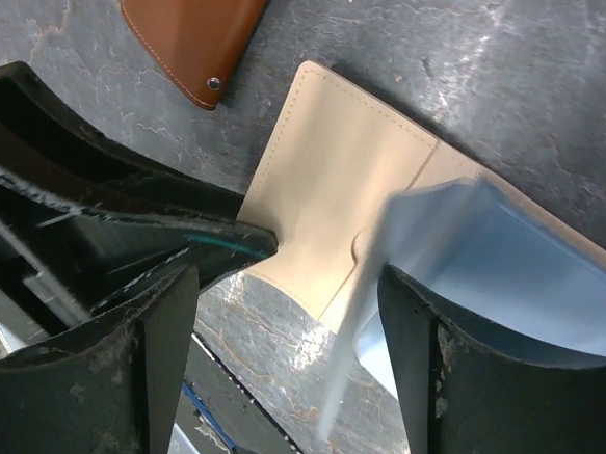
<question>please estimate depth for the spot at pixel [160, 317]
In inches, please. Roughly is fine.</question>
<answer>4</answer>
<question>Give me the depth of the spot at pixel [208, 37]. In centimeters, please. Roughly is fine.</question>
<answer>18</answer>
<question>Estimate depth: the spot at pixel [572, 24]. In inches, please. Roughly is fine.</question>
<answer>4</answer>
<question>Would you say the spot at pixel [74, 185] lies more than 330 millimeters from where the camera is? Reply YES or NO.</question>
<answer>NO.</answer>
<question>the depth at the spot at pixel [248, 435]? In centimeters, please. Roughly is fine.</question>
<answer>29</answer>
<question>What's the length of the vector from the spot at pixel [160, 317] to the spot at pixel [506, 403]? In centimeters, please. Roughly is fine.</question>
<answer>8</answer>
